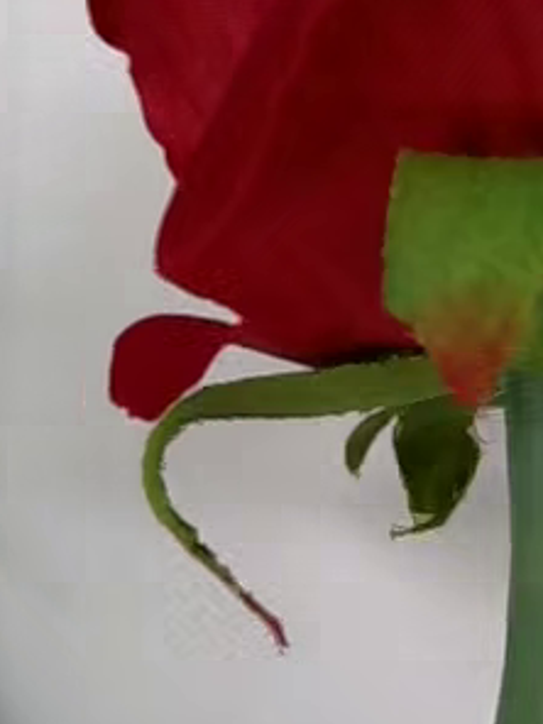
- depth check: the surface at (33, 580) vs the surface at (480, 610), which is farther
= surface at (33, 580)
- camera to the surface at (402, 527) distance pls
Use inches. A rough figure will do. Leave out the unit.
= 6
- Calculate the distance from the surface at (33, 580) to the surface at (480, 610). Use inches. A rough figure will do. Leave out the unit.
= 3
